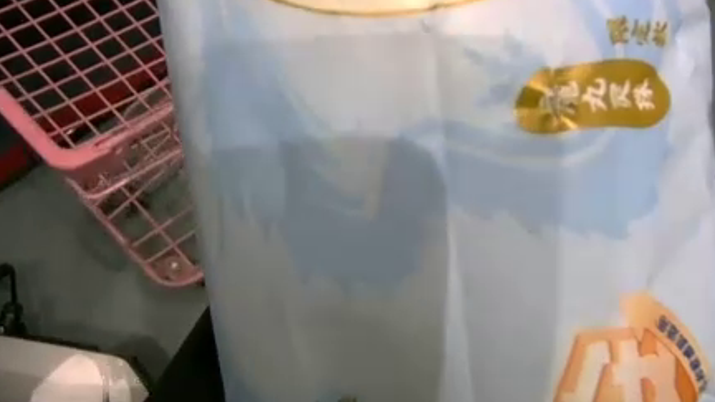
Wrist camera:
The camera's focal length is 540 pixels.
**Question:** does the point at <5, 287> sit further than 76cm away from the lens
**Answer:** yes

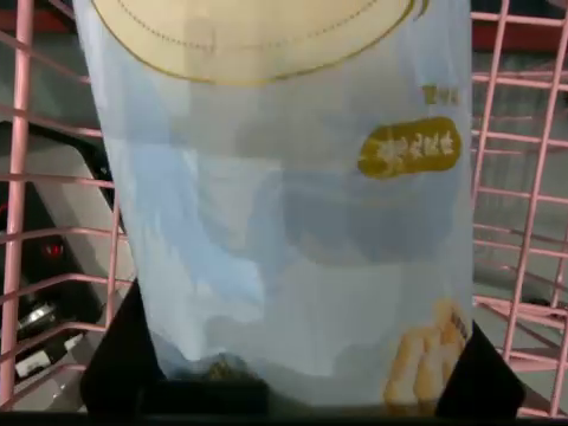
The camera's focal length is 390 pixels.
**Question:** does the point at <509, 167> sit further than 40cm away from the lens
**Answer:** yes

